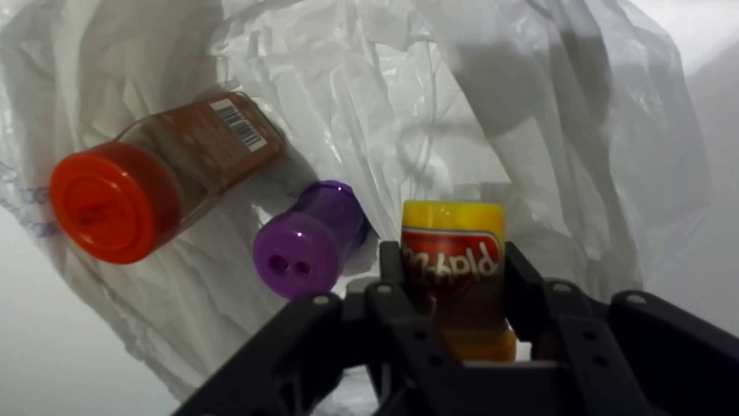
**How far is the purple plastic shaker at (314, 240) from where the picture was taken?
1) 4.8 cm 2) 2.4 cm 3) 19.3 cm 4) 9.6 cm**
3

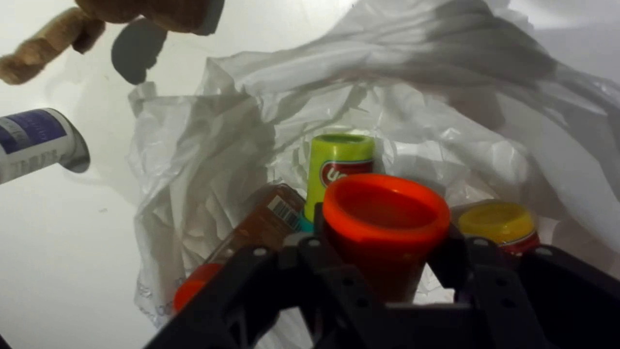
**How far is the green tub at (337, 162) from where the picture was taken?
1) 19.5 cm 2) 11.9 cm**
1

